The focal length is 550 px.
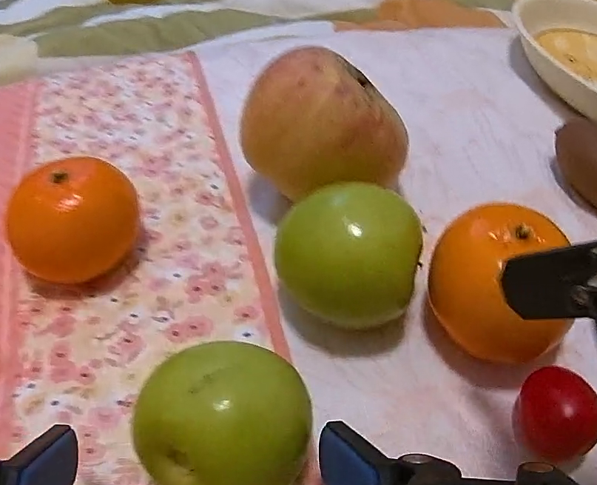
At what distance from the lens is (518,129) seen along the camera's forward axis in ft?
1.018

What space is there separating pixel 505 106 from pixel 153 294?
0.803ft

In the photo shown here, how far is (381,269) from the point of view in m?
0.186

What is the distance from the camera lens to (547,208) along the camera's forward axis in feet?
0.873

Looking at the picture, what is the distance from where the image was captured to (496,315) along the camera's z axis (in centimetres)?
17.9

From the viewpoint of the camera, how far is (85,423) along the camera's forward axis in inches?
7.02

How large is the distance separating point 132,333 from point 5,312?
0.210ft

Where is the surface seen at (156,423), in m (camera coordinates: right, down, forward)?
(-0.038, 0.049, 0.142)

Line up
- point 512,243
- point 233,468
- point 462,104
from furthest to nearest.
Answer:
point 462,104
point 512,243
point 233,468

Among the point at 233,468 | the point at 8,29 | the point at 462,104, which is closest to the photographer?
the point at 233,468

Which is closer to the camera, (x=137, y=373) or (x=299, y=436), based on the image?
(x=299, y=436)

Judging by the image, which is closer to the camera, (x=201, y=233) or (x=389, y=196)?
(x=389, y=196)

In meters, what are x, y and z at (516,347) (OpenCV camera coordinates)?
(0.078, 0.034, 0.182)

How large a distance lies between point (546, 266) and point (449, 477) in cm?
6.9

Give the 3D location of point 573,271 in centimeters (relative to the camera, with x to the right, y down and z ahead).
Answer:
(7.2, 0.5, 13.2)

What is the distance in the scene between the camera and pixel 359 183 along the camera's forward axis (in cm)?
21.8

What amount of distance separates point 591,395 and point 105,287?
0.647ft

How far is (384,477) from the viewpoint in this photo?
0.106 m

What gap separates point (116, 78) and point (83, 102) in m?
0.032

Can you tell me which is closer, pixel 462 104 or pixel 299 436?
pixel 299 436

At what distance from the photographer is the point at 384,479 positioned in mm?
106

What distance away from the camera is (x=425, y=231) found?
25.2 centimetres
